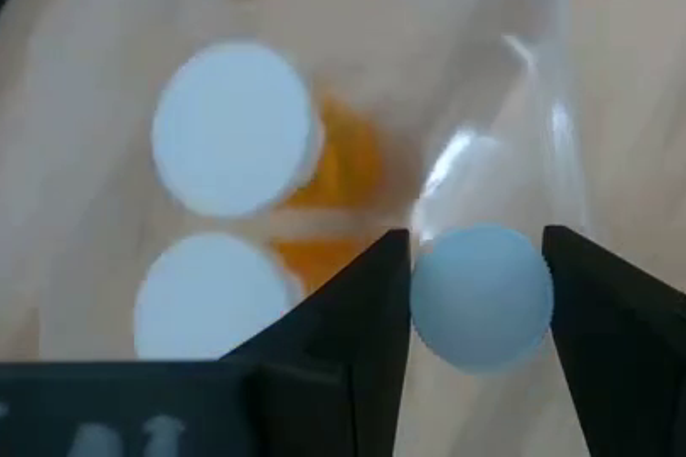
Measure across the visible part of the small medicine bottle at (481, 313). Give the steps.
True size ≈ 2.6 cm
Opposite edges: (481, 225), (481, 372)
Apparent size = 372 - 225 = 147 px
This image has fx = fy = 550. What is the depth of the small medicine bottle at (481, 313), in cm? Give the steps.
Distance = focal length * true size / apparent size = 550 * 2.6 / 147 = 9.7 cm
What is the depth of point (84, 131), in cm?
23.4
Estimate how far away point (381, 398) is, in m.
0.074
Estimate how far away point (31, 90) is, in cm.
24.3
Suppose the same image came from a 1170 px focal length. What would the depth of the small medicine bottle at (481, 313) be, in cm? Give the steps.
Distance = focal length * true size / apparent size = 1170 * 2.6 / 147 = 20.7 cm
